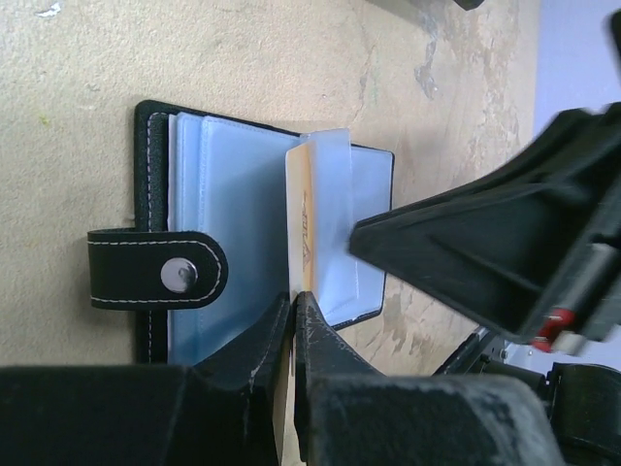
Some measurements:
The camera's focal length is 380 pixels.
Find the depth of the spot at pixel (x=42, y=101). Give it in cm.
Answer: Roughly 10.2 centimeters.
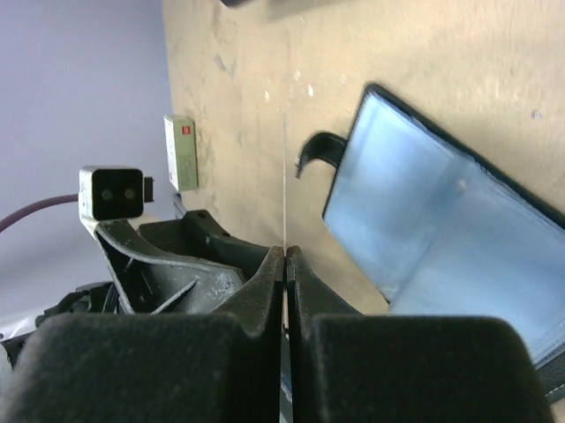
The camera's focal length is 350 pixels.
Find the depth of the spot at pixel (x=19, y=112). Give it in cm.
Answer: Roughly 57.3 centimeters.
